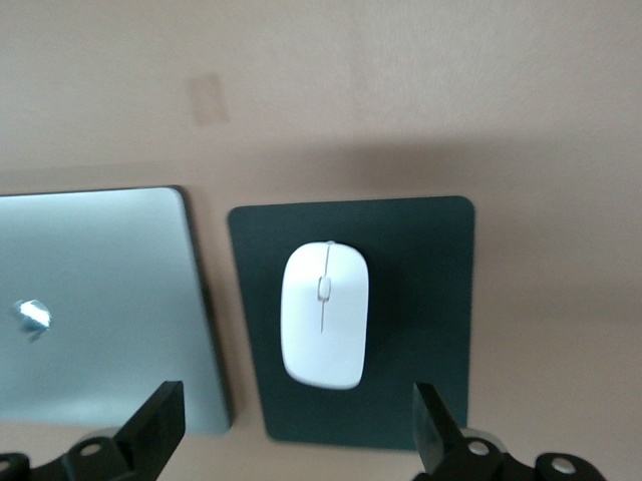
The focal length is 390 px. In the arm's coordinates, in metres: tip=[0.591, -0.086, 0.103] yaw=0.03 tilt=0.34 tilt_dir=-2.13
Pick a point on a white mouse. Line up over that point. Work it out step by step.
White mouse: pixel (324, 293)
Where the gripper would land: (334, 291)
Gap right in the image ≈ -0.006 m
Gap up in the image ≈ -0.001 m
Image right, in the arm's axes = (cos(yaw), sin(yaw)) = (cos(0.03), sin(0.03)) = (1.000, 0.030)
Image up, in the arm's axes = (-sin(yaw), cos(yaw)) = (-0.030, 1.000)
Move = gap right × image right + gap up × image up = -0.006 × (1.000, 0.030) + (-0.001) × (-0.030, 1.000) = (-0.006, -0.001) m
New position = tip + move = (0.591, -0.086) + (-0.006, -0.001) = (0.585, -0.087) m
Distance to move = √((-0.006)² + (-0.001)²) = 0.006 m
Lined up already (within 0.02 m)? 0.006 < 0.02, so yes
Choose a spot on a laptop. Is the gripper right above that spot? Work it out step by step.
Laptop: pixel (103, 313)
Where the gripper would land: (334, 291)
Gap right in the image ≈ -0.182 m
Gap up in the image ≈ -0.036 m
Image right, in the arm's axes = (cos(yaw), sin(yaw)) = (cos(0.03), sin(0.03)) = (1.000, 0.030)
Image up, in the arm's axes = (-sin(yaw), cos(yaw)) = (-0.030, 1.000)
Move = gap right × image right + gap up × image up = -0.182 × (1.000, 0.030) + (-0.036) × (-0.030, 1.000) = (-0.181, -0.041) m
New position = tip + move = (0.591, -0.086) + (-0.181, -0.041) = (0.410, -0.127) m
Distance to move = √((-0.181)² + (-0.041)²) = 0.186 m
Lined up (within 0.02 m)? 0.186 ≥ 0.02, so no
